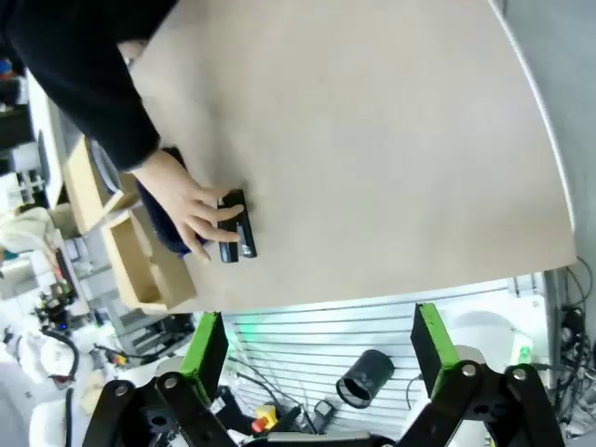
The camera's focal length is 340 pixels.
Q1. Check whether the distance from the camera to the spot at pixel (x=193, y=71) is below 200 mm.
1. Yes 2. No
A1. 2

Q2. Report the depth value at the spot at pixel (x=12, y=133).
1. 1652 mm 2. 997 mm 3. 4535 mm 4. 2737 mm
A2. 3

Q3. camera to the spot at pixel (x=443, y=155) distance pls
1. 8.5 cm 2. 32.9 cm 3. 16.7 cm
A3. 2

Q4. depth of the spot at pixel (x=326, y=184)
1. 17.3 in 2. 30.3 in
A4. 1

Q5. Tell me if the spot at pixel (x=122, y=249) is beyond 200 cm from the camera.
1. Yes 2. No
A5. 2

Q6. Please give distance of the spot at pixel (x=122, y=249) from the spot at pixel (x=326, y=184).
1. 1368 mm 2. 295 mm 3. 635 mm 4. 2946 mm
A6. 3

